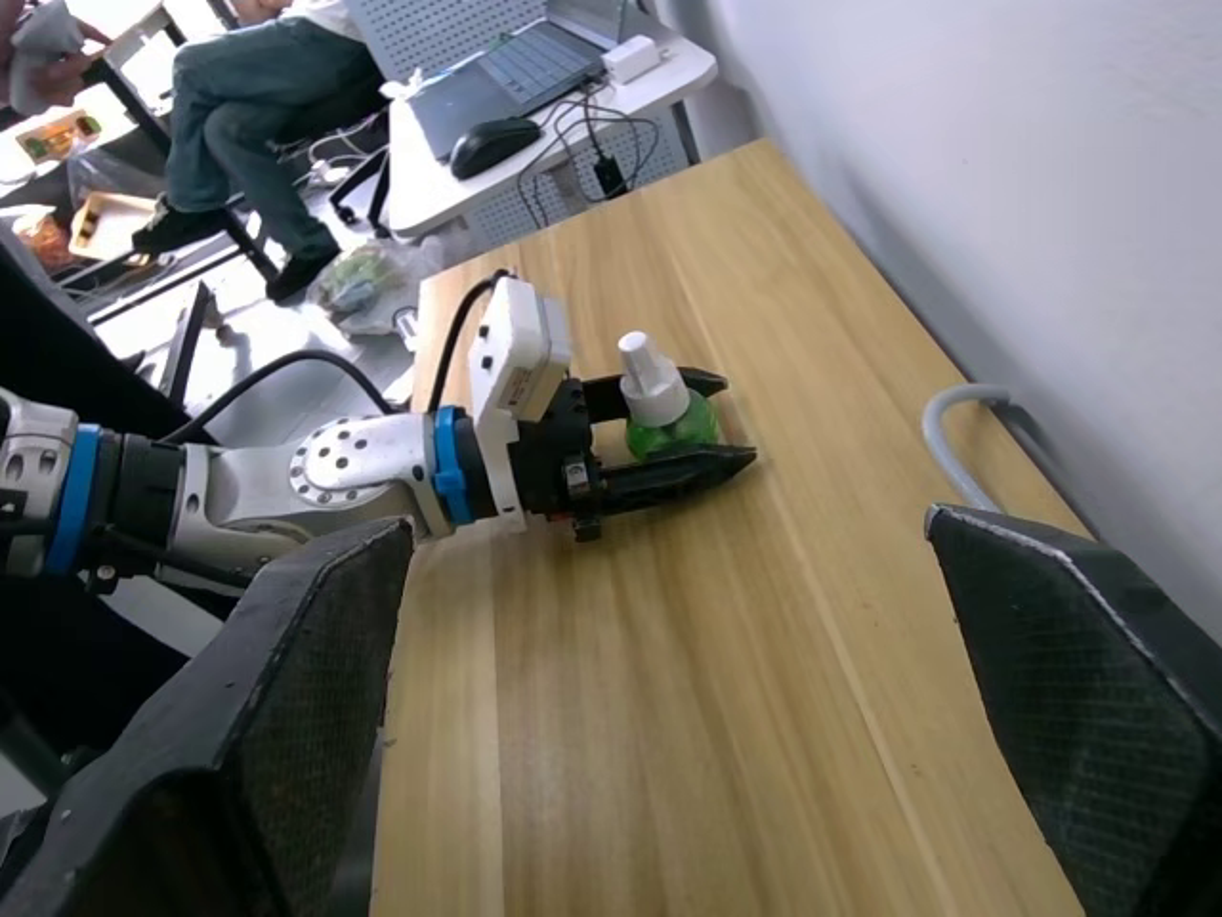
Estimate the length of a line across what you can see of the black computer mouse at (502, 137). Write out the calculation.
True size ≈ 10.6 cm
Opposite edges: (449, 164), (533, 122)
Apparent size = sqrt((533 - 449)^2 + (164 - 122)^2) = 94 px
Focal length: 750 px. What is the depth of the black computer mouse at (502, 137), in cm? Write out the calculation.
Distance from the camera = focal length * true size / apparent size = 750 * 10.6 / 94 = 84.6 cm
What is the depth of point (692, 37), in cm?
97.9
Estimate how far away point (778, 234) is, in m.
0.496
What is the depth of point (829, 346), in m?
0.405
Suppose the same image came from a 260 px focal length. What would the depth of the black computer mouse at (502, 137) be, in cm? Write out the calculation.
Distance from the camera = focal length * true size / apparent size = 260 * 10.6 / 94 = 29.3 cm
